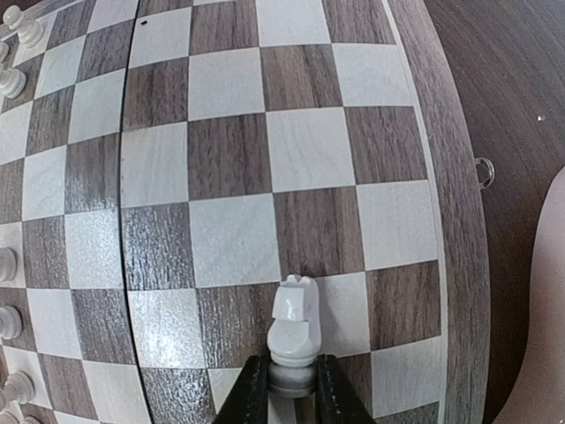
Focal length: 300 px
(1) distance camera the spot at (227,290)
Solution: 9.9 centimeters
(2) Can you estimate how far the spot at (470,271) is from the spot at (473,183)?
Solution: 3.6 centimeters
(3) Can you tell how far the spot at (311,207) is from the camera?
Solution: 10.3 centimeters
(4) Taking depth into account, what's the distance between the spot at (311,207) and the spot at (485,363)?
Solution: 10.3 centimeters
(5) How far back from the lens is the spot at (485,363)?
Solution: 9.8 centimeters
(6) Work out how far the spot at (356,98) is from the spot at (227,290).
Solution: 8.5 centimeters
(7) Distance of the spot at (356,98) from camera < 7 centimeters? Return a boolean.
Solution: false
(8) Find the distance between the spot at (470,271) and the camera.
Solution: 10.2 centimeters
